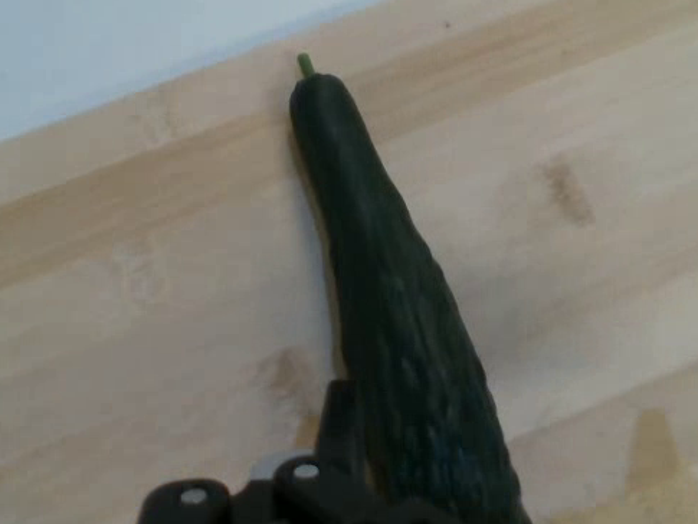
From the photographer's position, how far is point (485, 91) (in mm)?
272

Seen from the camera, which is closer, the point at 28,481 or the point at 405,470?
the point at 405,470

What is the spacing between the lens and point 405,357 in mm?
214

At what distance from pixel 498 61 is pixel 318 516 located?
0.635ft

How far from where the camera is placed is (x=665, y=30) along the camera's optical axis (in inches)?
10.87

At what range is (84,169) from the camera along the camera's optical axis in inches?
10.52

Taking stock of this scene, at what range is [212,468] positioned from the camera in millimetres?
242

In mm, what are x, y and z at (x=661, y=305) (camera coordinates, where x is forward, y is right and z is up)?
(252, 91, -13)

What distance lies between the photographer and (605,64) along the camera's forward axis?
0.898 ft

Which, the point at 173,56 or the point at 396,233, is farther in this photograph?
the point at 173,56

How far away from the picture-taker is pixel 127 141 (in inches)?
10.60

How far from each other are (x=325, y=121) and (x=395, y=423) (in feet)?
0.295

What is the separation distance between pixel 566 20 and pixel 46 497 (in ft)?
0.690

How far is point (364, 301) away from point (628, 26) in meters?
0.132

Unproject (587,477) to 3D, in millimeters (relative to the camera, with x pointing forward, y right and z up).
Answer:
(239, 66, -59)

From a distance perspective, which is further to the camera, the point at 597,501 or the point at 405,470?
the point at 597,501

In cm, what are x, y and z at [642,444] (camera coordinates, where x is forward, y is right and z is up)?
(24.1, 8.2, -5.1)

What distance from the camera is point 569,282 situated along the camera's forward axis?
254mm

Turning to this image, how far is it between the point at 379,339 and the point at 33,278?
0.107 metres

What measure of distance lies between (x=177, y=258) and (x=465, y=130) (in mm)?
96

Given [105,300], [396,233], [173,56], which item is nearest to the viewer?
[396,233]

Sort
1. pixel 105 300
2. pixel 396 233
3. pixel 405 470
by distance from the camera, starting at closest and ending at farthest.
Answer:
pixel 405 470
pixel 396 233
pixel 105 300

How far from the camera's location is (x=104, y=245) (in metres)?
0.260
